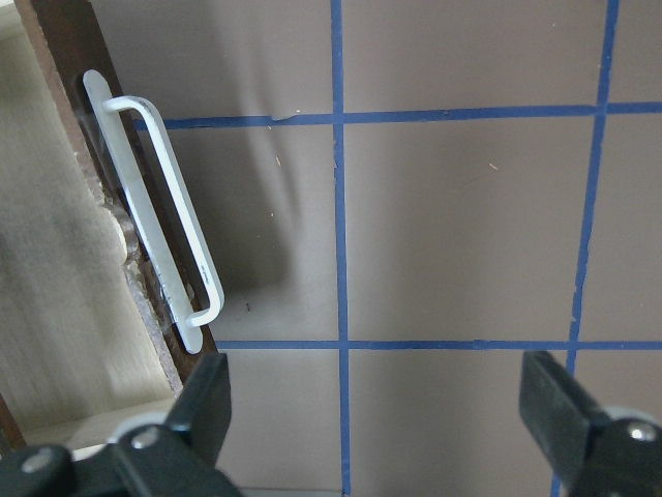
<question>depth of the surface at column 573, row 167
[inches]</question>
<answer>About 17.6 in.</answer>
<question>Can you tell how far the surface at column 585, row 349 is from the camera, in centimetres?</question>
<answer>49.7 cm from the camera.</answer>
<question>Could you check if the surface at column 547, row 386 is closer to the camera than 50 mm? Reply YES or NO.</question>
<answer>NO</answer>
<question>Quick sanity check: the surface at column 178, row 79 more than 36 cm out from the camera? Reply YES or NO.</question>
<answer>YES</answer>
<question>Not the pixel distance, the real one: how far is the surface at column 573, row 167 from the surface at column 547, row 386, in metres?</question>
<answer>It's about 0.381 m.</answer>
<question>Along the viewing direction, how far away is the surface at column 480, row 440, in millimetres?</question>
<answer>I'd say 537 mm.</answer>
